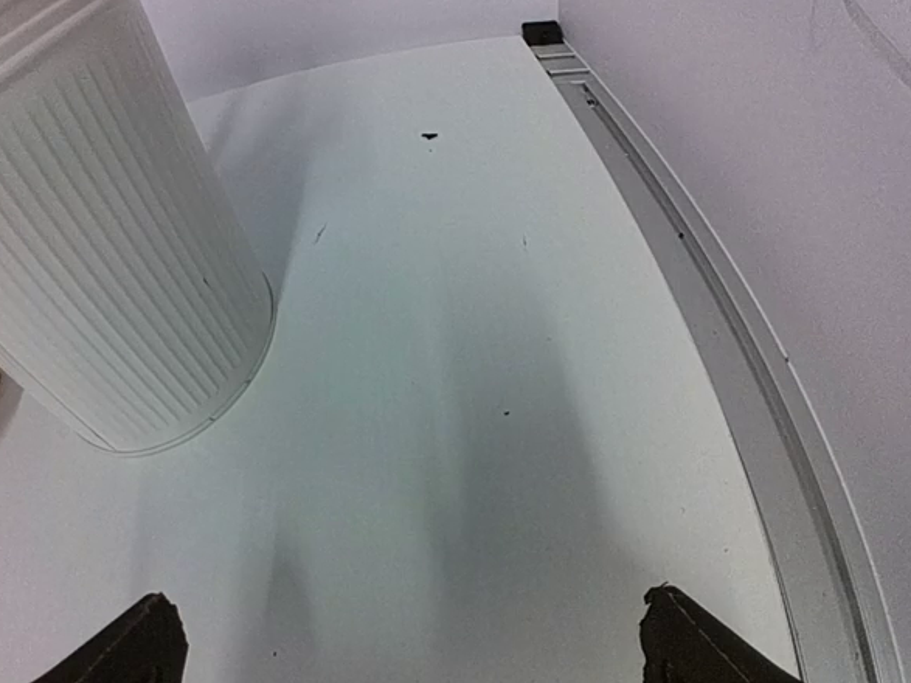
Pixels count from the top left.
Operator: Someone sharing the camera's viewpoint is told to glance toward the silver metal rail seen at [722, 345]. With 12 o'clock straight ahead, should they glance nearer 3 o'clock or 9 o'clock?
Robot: 3 o'clock
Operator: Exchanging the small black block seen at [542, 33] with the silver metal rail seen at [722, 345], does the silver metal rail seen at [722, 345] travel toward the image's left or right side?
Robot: Left
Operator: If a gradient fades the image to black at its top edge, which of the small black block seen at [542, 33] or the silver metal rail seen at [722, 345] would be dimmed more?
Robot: The small black block
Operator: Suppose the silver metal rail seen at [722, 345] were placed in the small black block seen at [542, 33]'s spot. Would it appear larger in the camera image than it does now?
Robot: No
